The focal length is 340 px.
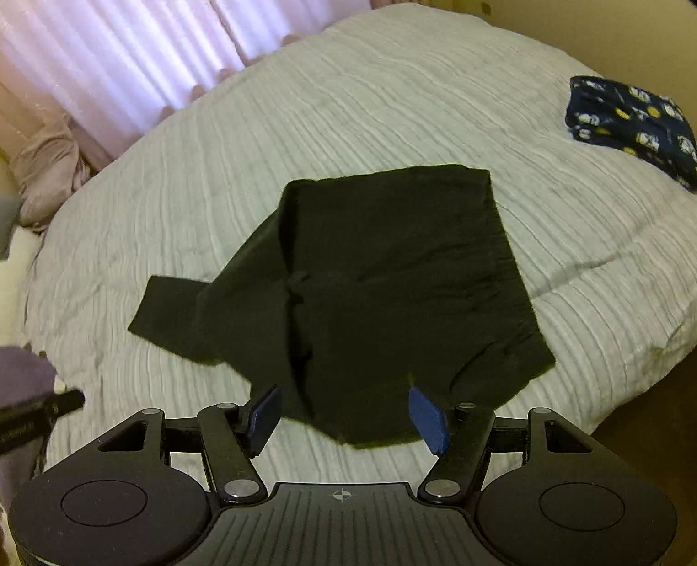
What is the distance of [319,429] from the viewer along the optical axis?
1.266ft

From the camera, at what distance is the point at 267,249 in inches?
21.48

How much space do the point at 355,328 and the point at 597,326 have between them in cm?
32.1

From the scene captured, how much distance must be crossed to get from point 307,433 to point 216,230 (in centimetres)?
46.3

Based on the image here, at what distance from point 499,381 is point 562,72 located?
0.83 metres

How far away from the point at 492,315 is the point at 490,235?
0.13 m

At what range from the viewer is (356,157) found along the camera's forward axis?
2.132 ft

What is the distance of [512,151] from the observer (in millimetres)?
549

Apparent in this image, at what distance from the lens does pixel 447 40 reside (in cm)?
83.8

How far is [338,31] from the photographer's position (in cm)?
109.7

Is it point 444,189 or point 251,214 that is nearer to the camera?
point 444,189

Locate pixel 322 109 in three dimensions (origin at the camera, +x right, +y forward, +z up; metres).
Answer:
(-0.064, 0.788, 0.444)

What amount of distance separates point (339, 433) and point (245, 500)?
34.6 cm

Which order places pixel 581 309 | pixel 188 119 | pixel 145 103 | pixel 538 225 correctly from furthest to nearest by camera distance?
pixel 145 103, pixel 188 119, pixel 538 225, pixel 581 309

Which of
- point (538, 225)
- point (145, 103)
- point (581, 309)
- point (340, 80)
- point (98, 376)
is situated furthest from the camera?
point (145, 103)

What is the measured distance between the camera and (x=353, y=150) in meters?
0.66

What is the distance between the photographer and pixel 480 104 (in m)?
0.64

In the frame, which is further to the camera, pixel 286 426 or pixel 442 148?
pixel 442 148

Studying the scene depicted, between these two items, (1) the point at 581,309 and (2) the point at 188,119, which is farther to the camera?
(2) the point at 188,119

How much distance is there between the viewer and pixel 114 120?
1.40 meters

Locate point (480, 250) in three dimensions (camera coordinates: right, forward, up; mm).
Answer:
(182, 448, 47)

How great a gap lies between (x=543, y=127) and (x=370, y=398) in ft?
2.03

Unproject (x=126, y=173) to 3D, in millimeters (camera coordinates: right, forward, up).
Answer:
(-803, 1009, 414)
